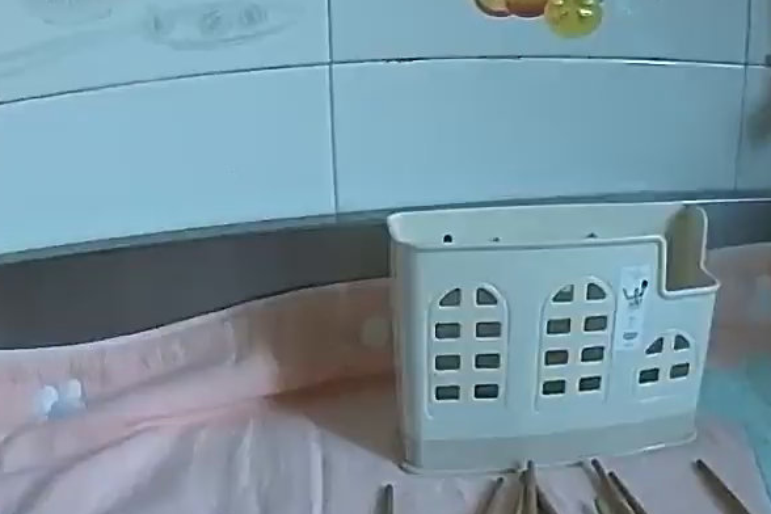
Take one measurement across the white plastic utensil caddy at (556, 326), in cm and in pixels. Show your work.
Physical size ~ 15.5 cm
Edge pixels: (549, 205), (565, 461)
Apparent size = sqrt((565 - 549)**2 + (461 - 205)**2) = 256 px
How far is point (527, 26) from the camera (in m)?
0.539
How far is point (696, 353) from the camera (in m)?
0.481
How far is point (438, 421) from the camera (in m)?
0.464
